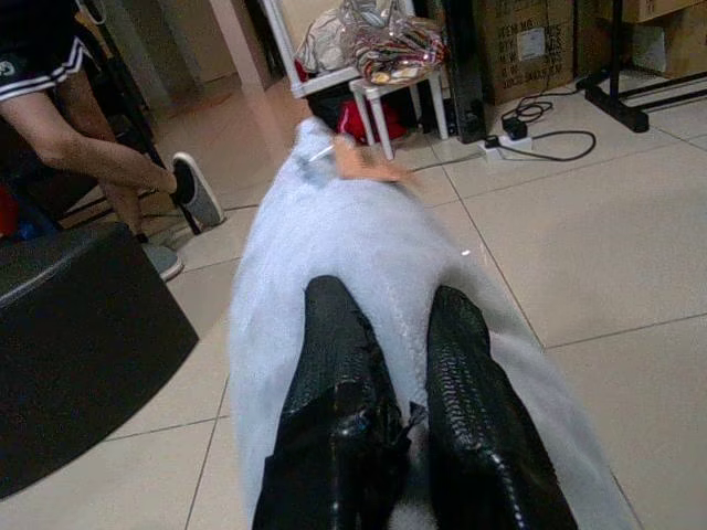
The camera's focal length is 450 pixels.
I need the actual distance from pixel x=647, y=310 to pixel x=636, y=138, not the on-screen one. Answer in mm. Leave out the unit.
612
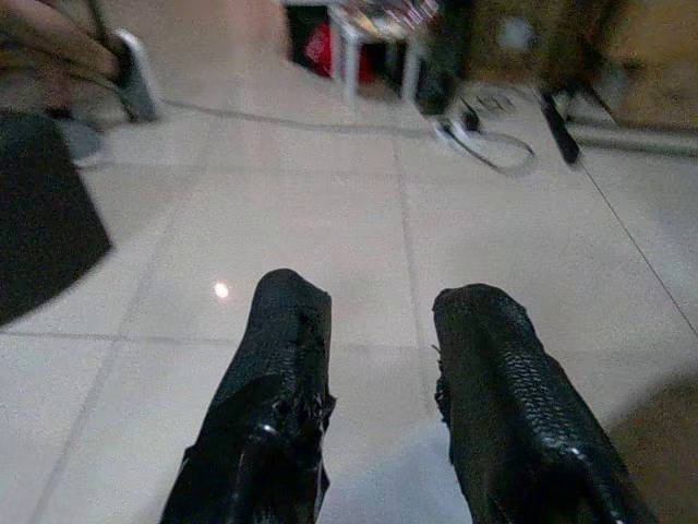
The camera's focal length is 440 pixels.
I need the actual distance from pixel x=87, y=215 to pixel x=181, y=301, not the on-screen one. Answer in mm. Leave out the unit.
266
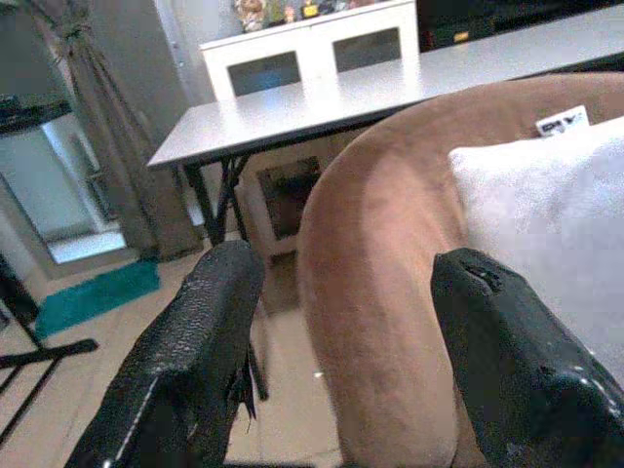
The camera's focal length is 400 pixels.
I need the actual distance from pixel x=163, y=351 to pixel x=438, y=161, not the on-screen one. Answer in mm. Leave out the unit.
607
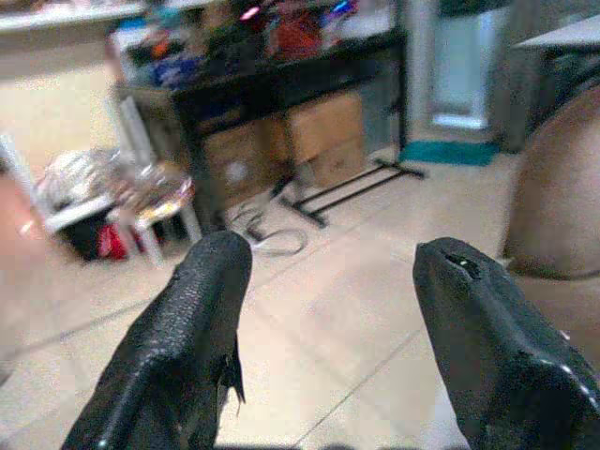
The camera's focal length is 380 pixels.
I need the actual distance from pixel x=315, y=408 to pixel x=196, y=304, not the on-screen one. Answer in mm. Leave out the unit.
1004
